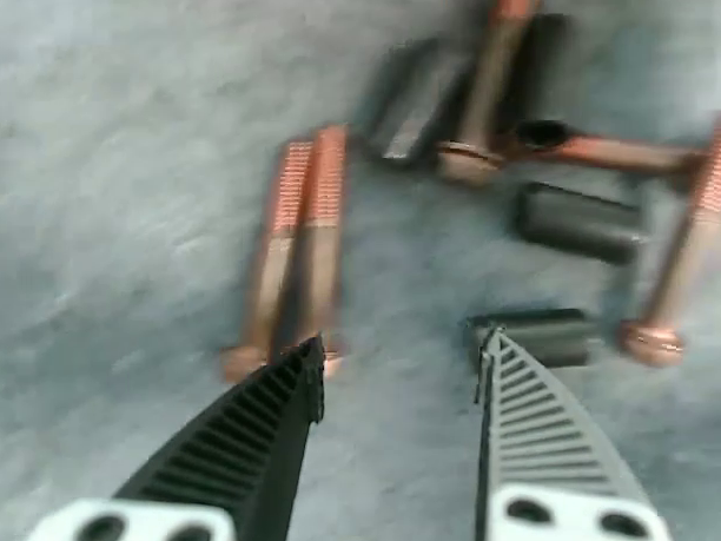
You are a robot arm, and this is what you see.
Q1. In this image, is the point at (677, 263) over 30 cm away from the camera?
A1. Nope

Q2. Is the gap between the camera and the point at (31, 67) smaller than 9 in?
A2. Yep

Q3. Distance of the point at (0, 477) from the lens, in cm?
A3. Roughly 17.8 cm.

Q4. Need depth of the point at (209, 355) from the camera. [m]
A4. That's 0.173 m.

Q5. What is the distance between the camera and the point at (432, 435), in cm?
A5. About 17.3 cm.

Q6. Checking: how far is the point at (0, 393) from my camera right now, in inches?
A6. That's 6.9 in.

